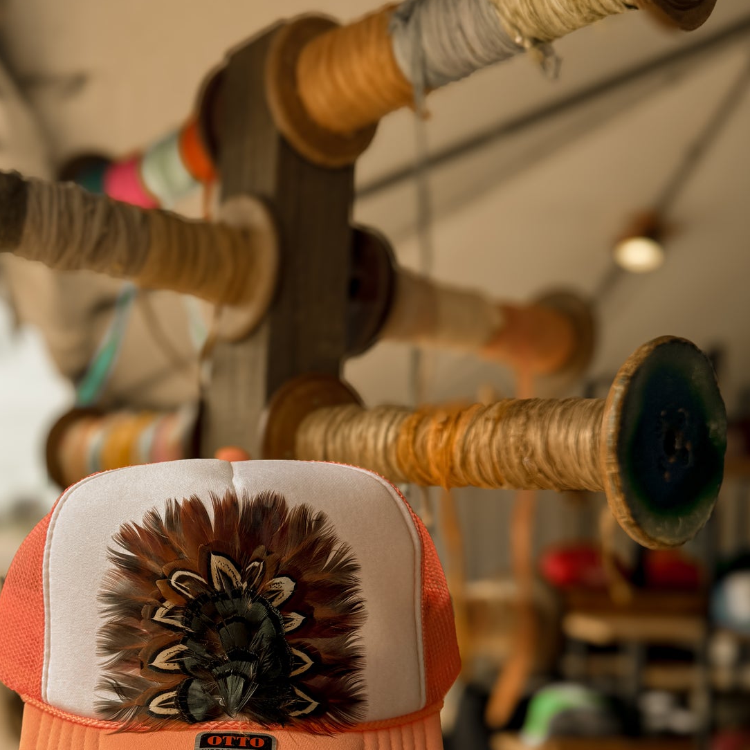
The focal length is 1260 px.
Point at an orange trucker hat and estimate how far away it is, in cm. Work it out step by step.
Position in the image: (227, 690)
Edge pixels: (3, 683), (451, 683)
Span in pixels = 451 - 3 = 448 px
True span ≈ 19.5 cm
Distance from the camera = focal length · true span / span in pixels = 1260 · 19.5 / 448 = 54.8 cm
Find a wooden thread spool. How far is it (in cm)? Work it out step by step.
Position in the image: (537, 441)
Edge pixels: (262, 430), (721, 450)
Span in pixels = √((721 - 262)² + (450 - 430)²) = 459 px
True span ≈ 20.1 cm
Distance from the camera = focal length · true span / span in pixels = 1260 · 20.1 / 459 = 55.2 cm
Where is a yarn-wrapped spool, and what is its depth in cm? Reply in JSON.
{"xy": [28, 216], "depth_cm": 66.2}
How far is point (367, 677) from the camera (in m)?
0.552
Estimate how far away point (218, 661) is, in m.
0.543
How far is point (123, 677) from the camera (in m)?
0.547
